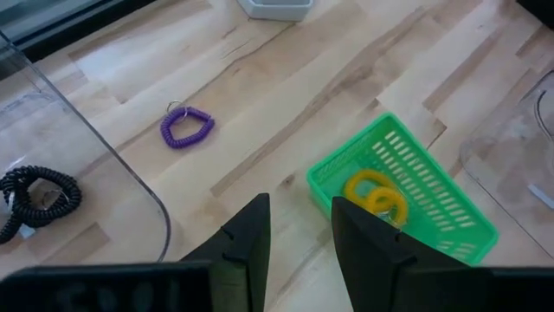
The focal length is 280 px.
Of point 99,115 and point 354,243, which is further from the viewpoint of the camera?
point 99,115

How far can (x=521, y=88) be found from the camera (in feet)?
1.27

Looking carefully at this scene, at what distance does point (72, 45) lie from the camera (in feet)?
1.02

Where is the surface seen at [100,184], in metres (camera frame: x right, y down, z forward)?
(-0.173, 0.025, 0.269)

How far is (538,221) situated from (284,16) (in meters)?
0.39

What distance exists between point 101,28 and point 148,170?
185 millimetres

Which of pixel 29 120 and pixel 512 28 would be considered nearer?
pixel 29 120

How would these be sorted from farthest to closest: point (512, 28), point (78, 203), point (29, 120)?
point (512, 28) > point (29, 120) > point (78, 203)

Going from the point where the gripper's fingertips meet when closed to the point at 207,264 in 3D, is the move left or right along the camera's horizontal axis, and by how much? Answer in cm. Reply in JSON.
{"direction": "left", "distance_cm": 2.0}

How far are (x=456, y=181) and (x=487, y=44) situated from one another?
0.23 meters

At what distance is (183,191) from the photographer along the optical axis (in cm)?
28.0

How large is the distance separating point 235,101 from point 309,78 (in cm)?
9.5

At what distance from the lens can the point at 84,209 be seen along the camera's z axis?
0.855 ft

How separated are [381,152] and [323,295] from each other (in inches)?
6.28

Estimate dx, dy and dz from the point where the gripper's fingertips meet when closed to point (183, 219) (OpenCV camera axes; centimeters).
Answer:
(-10.3, 4.0, 16.2)

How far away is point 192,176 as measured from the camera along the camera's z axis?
286 millimetres

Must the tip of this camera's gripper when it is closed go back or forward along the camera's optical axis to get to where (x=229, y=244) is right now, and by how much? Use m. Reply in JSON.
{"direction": "back", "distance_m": 0.043}

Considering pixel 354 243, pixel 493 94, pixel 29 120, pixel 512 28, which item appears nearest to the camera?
pixel 354 243

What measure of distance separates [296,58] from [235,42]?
7.7 cm

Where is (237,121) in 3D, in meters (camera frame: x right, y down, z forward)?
(-0.047, -0.041, 0.311)

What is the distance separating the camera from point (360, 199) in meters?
0.29

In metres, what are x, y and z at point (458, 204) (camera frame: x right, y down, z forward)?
(0.170, 0.043, 0.265)

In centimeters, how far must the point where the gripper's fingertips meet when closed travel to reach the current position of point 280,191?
18.5

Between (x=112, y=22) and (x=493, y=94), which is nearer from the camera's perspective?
(x=112, y=22)

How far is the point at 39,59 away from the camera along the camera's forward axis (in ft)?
0.99

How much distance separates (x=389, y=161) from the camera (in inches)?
11.98

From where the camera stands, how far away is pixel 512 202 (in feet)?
1.08
